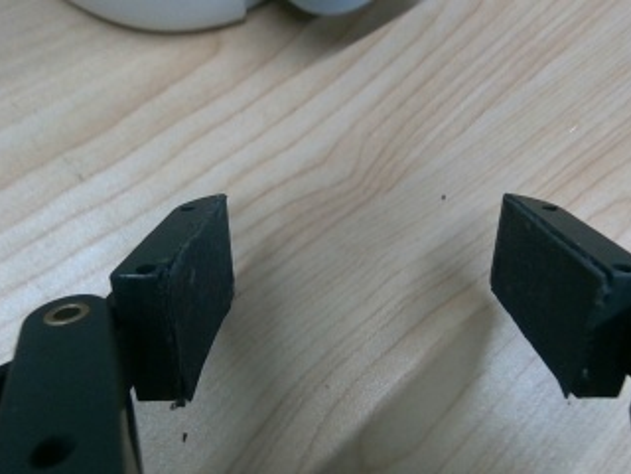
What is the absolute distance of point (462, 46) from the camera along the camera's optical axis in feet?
0.470

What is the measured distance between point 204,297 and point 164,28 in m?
0.102

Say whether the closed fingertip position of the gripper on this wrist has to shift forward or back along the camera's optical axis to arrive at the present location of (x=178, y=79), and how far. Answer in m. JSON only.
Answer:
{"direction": "forward", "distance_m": 0.024}

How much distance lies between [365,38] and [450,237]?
0.251ft

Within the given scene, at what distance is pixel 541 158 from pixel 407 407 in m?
0.082

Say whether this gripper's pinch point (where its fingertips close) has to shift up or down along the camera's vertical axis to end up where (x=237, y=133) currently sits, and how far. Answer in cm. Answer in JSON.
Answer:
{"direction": "up", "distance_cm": 3.2}

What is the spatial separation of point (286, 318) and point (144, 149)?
0.064m

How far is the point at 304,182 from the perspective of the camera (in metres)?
0.120

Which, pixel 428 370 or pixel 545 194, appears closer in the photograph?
pixel 428 370

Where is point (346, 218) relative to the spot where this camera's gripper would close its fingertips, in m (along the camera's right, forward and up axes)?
(-0.007, 0.004, 0.007)

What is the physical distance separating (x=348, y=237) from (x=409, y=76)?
0.202ft

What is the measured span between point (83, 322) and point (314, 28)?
12.2 cm

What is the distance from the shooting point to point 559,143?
127mm

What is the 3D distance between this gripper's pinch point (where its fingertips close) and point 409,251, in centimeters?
1.0

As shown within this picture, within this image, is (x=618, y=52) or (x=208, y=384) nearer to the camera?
(x=208, y=384)

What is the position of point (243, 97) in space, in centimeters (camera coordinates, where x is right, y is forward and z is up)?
(-2.2, 13.2, 4.3)

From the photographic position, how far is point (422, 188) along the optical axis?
119mm

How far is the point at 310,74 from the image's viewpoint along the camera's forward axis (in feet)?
0.449

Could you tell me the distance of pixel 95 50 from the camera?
0.140m

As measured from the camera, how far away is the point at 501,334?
102 millimetres

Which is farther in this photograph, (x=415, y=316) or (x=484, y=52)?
(x=484, y=52)

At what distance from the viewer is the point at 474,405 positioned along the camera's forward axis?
9.5cm

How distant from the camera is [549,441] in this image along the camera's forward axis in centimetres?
9.2

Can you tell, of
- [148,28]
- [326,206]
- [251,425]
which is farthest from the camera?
[148,28]

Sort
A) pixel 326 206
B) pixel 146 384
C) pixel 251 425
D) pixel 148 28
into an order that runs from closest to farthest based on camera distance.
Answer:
pixel 146 384, pixel 251 425, pixel 326 206, pixel 148 28

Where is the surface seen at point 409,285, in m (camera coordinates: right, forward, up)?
(0.024, 0.107, -0.012)

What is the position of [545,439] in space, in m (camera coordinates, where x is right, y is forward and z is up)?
(0.051, 0.092, -0.045)
